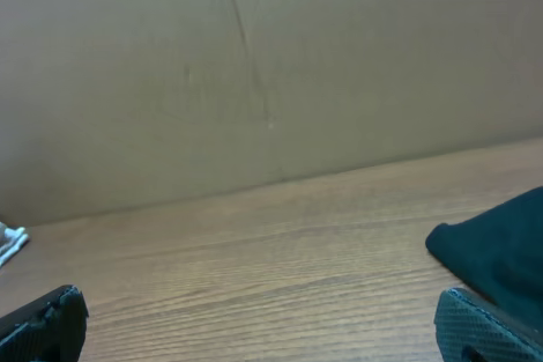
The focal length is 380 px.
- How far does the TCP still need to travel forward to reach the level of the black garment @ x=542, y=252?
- Roughly 19.9 centimetres
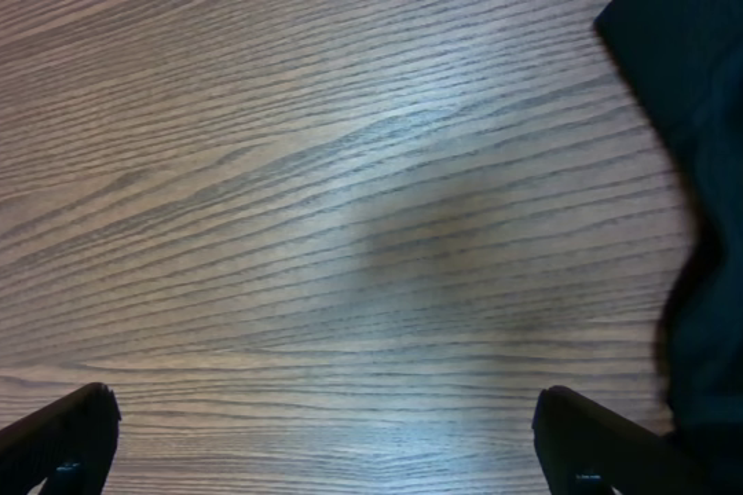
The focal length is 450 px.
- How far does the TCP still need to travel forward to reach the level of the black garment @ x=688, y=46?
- Roughly 13.6 centimetres
